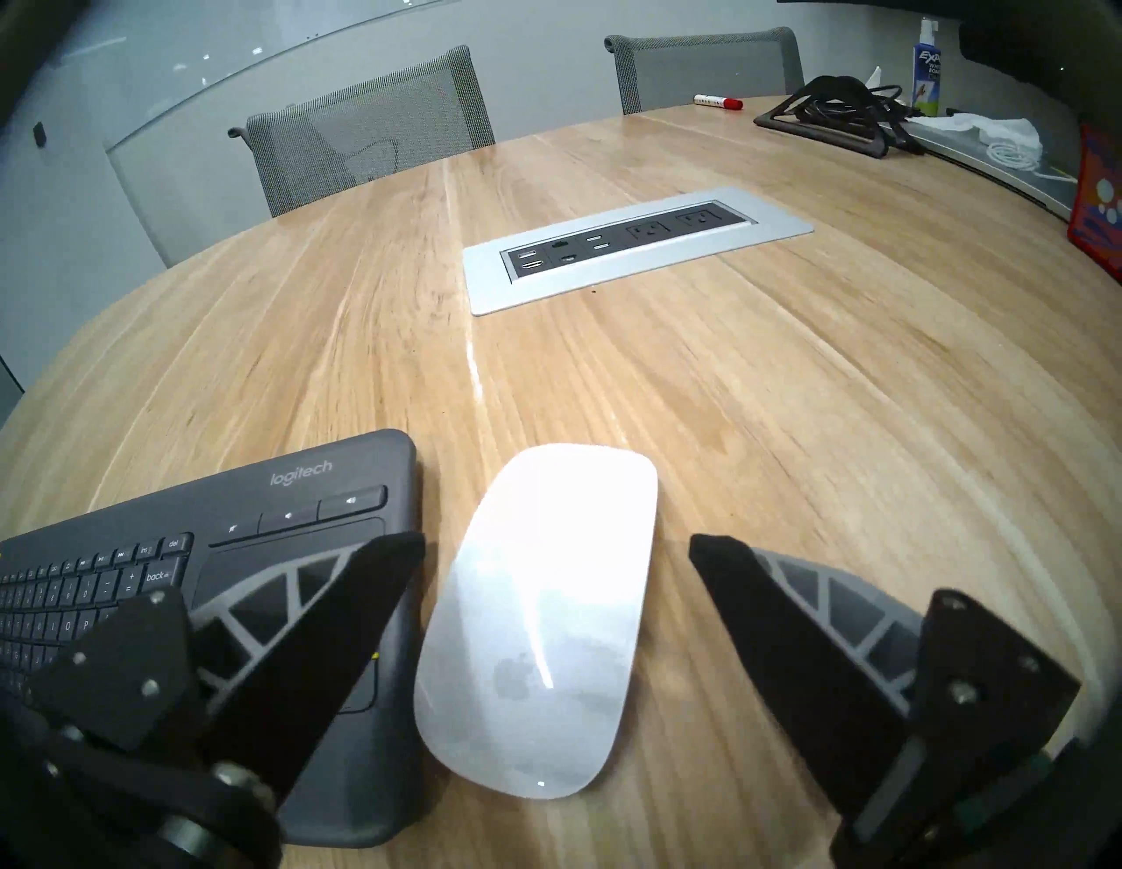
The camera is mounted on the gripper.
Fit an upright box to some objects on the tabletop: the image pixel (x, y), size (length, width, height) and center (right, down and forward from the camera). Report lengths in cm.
- white computer mouse: [527, 656], [10.4, 5.6, 1.9], [-0.3, 4.7, 12.5] cm

